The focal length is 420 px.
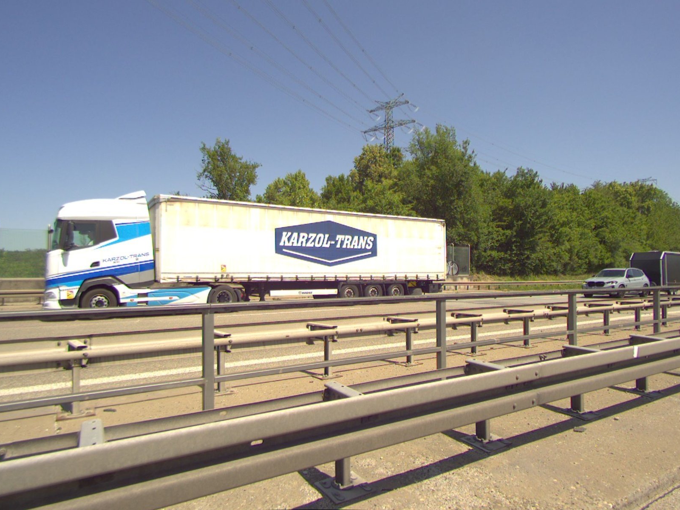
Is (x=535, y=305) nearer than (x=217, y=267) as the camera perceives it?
Yes

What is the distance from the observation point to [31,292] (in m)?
17.8

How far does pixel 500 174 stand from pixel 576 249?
44.6 ft

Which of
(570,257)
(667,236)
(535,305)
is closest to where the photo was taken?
(535,305)

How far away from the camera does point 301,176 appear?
2105 inches

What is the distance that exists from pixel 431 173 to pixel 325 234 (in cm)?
2271

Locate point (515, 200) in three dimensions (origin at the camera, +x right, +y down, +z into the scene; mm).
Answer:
(17611, -5238, 43194)

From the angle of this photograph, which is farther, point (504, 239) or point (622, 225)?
point (622, 225)

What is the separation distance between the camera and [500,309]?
745 cm

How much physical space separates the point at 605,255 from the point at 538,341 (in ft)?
199

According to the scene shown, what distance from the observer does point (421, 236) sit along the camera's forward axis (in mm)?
20436

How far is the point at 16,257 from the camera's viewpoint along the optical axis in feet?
60.6

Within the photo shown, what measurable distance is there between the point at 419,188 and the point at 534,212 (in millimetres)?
14046

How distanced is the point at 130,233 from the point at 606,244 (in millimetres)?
64766

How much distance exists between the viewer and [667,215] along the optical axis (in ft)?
263

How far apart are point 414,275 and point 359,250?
11.5 ft

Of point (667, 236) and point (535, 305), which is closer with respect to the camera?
point (535, 305)

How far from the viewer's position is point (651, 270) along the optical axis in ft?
88.2

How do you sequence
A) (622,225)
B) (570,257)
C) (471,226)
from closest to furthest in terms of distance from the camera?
(471,226) → (570,257) → (622,225)

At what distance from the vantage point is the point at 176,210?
14.1 metres

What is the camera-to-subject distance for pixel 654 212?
79390mm

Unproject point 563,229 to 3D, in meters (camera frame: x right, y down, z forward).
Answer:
(25.26, -2.80, 48.86)

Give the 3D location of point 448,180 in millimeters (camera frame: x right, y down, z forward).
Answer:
(9168, -6119, 36260)
